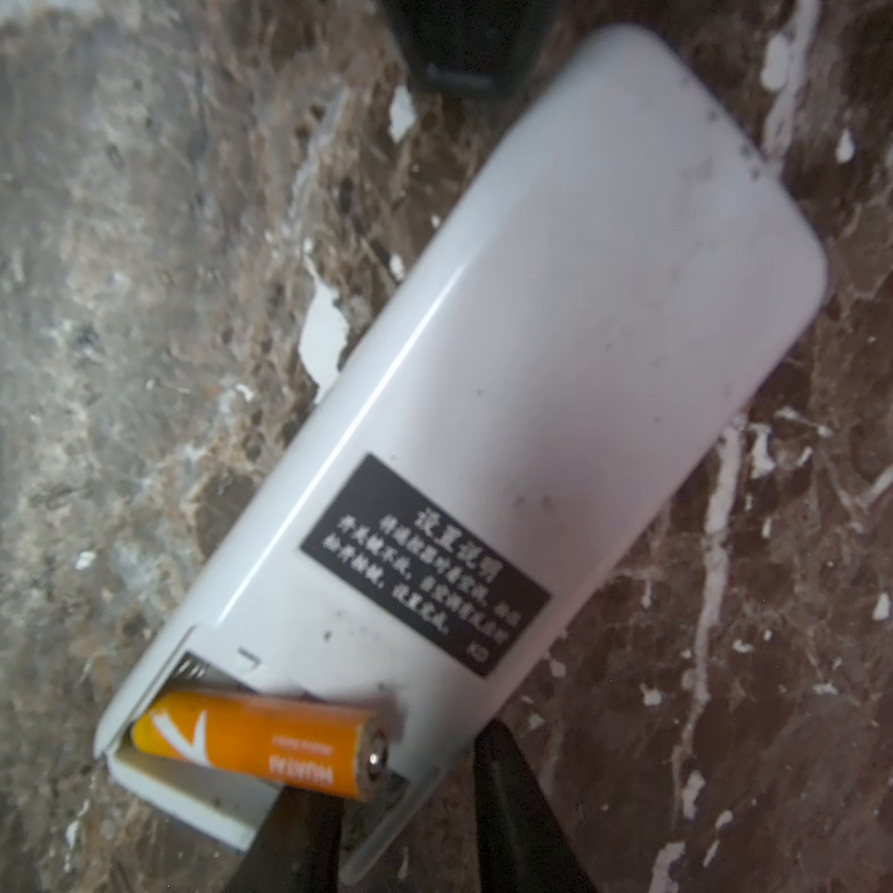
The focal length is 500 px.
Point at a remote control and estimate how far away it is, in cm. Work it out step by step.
Pixel: (546, 348)
Endpoints: (341, 373), (603, 580)
Size in the image = √((603 - 341)² + (580 - 373)²) = 334 px
Actual size ≈ 5.1 cm
Distance from the camera = focal length · actual size / size in the image = 500 · 5.1 / 334 = 7.6 cm
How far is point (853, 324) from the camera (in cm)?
10.3
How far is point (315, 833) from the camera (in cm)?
7.0
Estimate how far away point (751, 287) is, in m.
0.074
